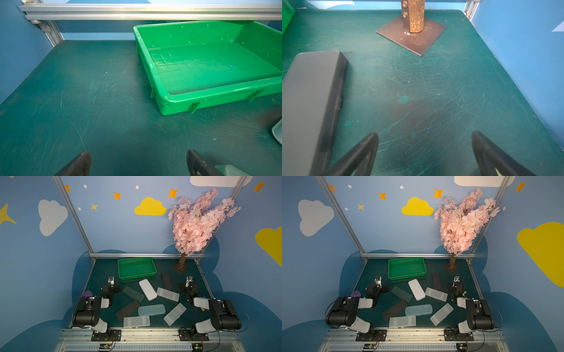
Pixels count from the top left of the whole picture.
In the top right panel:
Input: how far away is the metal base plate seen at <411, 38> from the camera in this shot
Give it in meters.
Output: Approximately 0.260m.
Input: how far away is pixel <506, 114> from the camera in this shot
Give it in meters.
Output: Approximately 0.178m.
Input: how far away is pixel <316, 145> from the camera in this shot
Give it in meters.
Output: Approximately 0.111m.
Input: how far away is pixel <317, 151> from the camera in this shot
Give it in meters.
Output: Approximately 0.110m.
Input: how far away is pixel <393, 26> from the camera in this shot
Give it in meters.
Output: Approximately 0.280m.
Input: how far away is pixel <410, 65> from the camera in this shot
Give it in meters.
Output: Approximately 0.215m.
